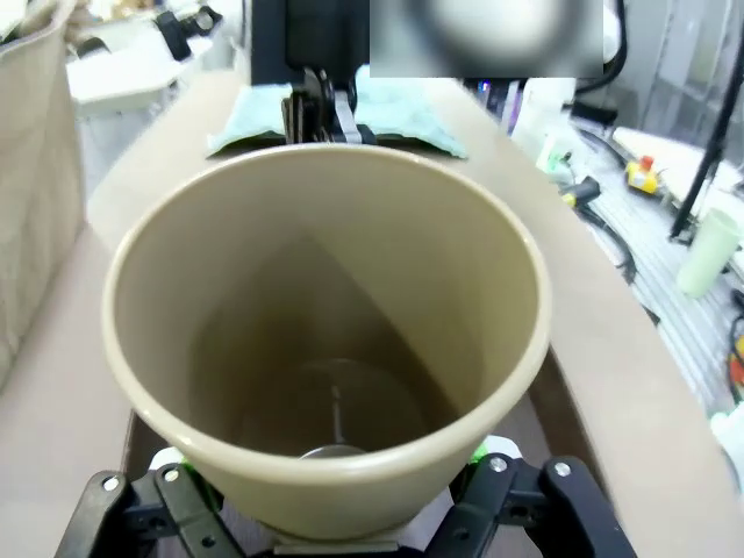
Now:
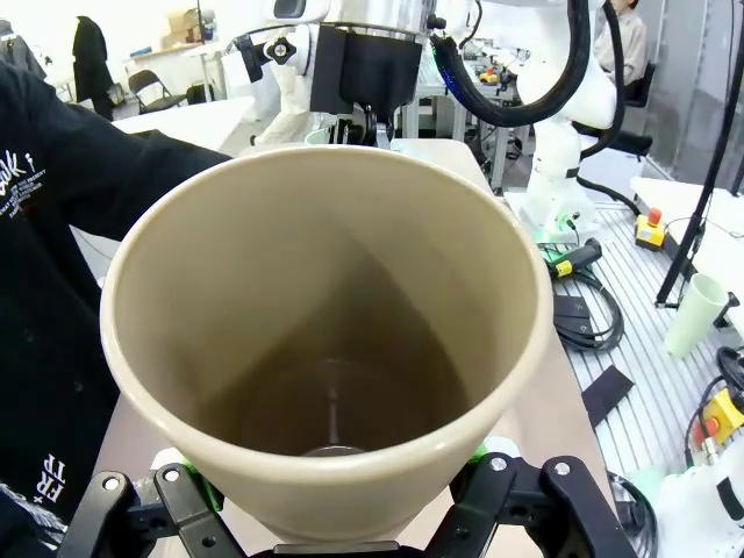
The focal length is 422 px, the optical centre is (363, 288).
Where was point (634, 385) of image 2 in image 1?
[659, 321]
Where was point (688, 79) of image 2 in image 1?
[650, 62]
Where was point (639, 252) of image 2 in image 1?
[634, 198]
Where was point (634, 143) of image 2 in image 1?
[599, 115]
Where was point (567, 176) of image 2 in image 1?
[562, 111]
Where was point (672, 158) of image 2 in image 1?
hidden
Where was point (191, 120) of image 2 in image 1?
[142, 59]
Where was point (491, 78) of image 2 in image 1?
hidden
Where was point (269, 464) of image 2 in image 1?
on the gripper
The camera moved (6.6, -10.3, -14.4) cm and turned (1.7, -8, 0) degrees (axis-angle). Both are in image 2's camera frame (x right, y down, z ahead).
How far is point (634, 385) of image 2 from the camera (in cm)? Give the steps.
Match in image 1: (659, 321)
Lens distortion: too large to triangulate
Depth by eye: about 62.3 cm
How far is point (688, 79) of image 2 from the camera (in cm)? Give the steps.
Match in image 1: (650, 62)
Lens distortion: too large to triangulate
Depth by eye: about 249.7 cm
